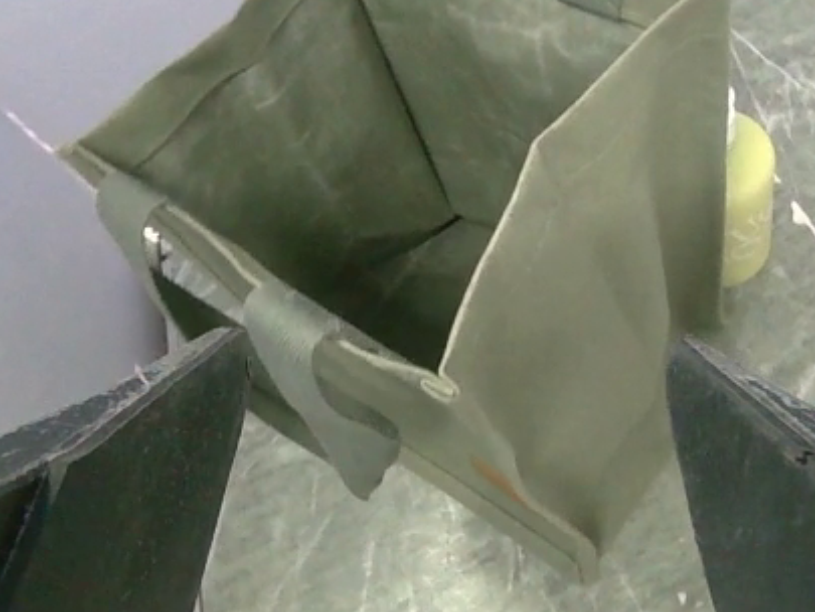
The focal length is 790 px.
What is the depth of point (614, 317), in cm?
37.4
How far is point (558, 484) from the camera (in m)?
0.390
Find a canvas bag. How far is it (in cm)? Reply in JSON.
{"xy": [437, 164], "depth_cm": 58.3}
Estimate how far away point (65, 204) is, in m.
0.669
